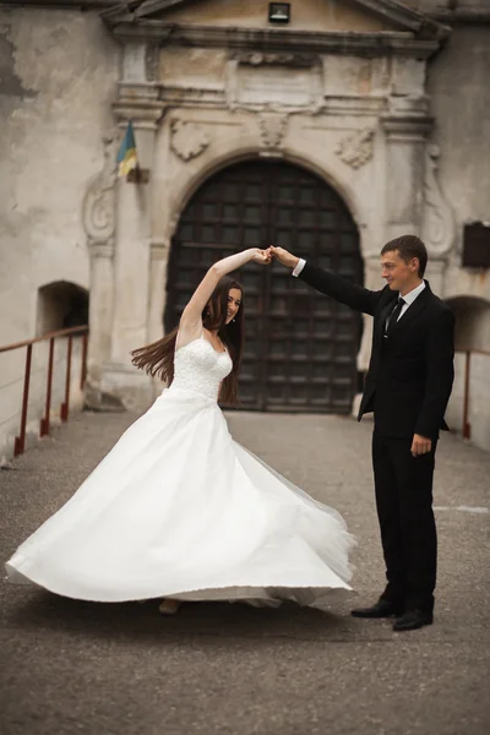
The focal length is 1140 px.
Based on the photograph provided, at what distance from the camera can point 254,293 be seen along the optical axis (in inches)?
571

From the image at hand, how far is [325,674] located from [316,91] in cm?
1076

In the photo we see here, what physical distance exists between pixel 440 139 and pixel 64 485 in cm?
783

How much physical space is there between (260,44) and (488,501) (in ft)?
24.1

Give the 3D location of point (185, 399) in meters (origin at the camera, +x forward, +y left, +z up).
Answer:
(5.59, 0.29, -0.16)

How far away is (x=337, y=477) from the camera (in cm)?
975

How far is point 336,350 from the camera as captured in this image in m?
14.6

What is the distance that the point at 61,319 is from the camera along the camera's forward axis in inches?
603

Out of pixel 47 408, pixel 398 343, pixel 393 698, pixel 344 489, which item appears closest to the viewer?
pixel 393 698

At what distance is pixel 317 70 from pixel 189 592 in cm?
1046

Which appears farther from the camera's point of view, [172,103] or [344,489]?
[172,103]

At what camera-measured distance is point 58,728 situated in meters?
3.79

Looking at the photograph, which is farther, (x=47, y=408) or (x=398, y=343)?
(x=47, y=408)

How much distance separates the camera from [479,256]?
47.0 ft

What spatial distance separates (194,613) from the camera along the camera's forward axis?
17.5ft

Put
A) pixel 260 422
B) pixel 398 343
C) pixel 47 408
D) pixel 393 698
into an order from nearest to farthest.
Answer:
pixel 393 698 → pixel 398 343 → pixel 47 408 → pixel 260 422

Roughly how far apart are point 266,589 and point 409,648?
2.52 ft

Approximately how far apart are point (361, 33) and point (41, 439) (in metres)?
6.50

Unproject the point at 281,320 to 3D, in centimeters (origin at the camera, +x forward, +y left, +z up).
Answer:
(1457, -46, 61)

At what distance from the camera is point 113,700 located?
161 inches

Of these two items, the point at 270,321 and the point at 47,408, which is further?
the point at 270,321

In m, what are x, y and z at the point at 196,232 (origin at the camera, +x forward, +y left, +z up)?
(14.46, 0.62, 1.72)

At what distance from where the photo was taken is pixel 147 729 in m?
3.80
